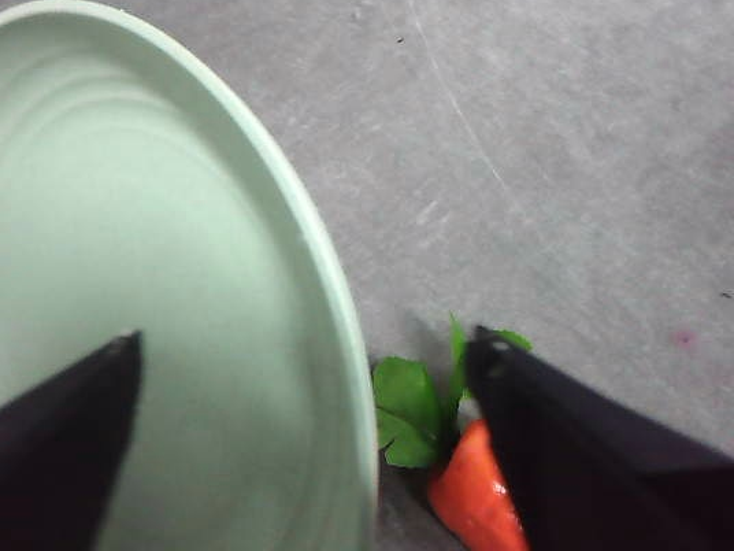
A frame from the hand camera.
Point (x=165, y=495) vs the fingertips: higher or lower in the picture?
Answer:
lower
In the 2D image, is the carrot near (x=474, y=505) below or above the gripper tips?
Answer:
below
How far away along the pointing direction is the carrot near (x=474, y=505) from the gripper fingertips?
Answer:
0.053 m
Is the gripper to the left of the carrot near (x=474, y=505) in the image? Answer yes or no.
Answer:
yes
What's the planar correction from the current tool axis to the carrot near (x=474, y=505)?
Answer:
0.058 m to the right; 0.095 m down
